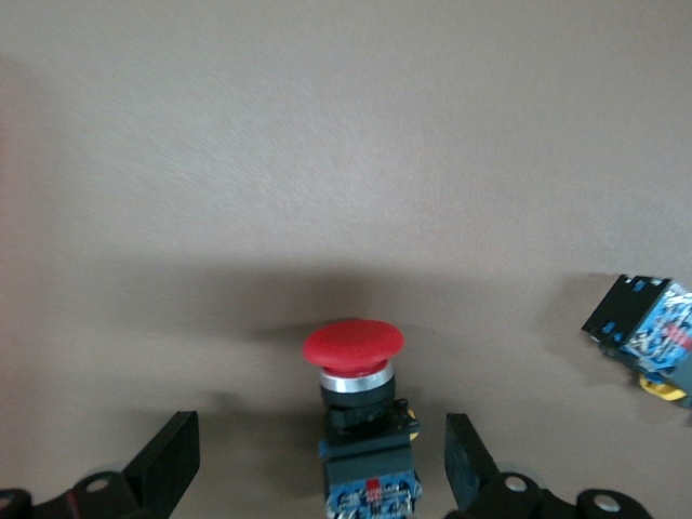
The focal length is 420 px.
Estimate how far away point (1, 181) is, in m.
0.161
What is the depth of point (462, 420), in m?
0.143
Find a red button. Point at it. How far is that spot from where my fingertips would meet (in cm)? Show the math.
Where the fingertips would meet: at (323, 422), depth ≈ 16.4 cm
Red button: at (351, 348), depth ≈ 16.1 cm
Ahead = object depth − fingertip depth = 16.1 − 16.4 = -0.3 cm
Right of the fingertips ≈ 1.1 cm
Down from the fingertips ≈ -3.0 cm
Total distance = √(ahead² + right² + down²) = √((-0.3)² + 1.1² + (-3.0)²) = 3.2 cm
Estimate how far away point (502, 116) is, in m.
0.179
